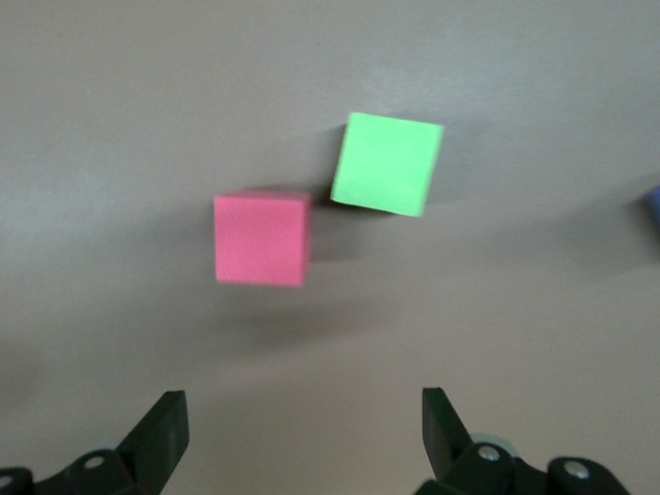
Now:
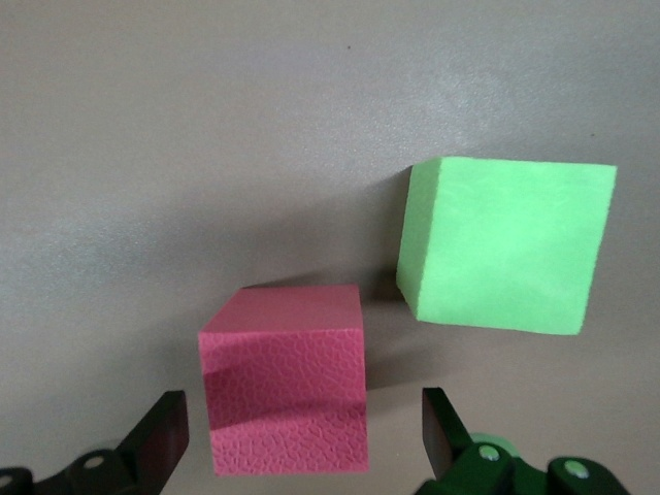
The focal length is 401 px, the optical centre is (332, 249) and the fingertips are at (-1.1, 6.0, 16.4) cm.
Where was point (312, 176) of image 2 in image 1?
[289, 122]
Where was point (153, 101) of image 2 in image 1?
[195, 65]
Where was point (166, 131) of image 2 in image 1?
[201, 85]
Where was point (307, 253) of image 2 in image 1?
[284, 169]
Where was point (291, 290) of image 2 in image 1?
[271, 190]
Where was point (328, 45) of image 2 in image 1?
[306, 41]
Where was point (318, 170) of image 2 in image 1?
[293, 119]
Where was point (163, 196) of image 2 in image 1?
[197, 126]
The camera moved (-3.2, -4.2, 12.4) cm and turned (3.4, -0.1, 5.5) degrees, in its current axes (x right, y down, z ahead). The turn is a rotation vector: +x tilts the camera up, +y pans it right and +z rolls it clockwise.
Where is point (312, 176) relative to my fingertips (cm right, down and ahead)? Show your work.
In image 1: (289, 122)
Lens distortion: small, but the point shifts too little to triangulate reliably
Depth ≈ 19.2 cm
Right of the camera = (x − centre x) × depth / focal length = (312 − 332) × 19.2 / 401 = -1.0 cm
Down from the camera = (y − centre y) × depth / focal length = (176 − 249) × 19.2 / 401 = -3.5 cm
Offset = (right, down, depth) − fingertips = (-1.0, -3.5, 19.2) − (-1.1, 6.0, 16.4) = (0.1, -9.5, 2.8) cm
Would the fingertips close on that exact spot? no
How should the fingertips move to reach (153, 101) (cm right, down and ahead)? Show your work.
In image 1: (195, 65)
Lens distortion: small, but the point shifts too little to triangulate reliably
Depth ≈ 18.7 cm
Right of the camera ≈ -8.5 cm
Down from the camera ≈ -7.0 cm
Offset = (right, down, depth) − fingertips = (-8.5, -7.0, 18.7) − (-1.1, 6.0, 16.4) = (-7.4, -13.0, 2.3) cm
Would the fingertips close on that exact spot? no
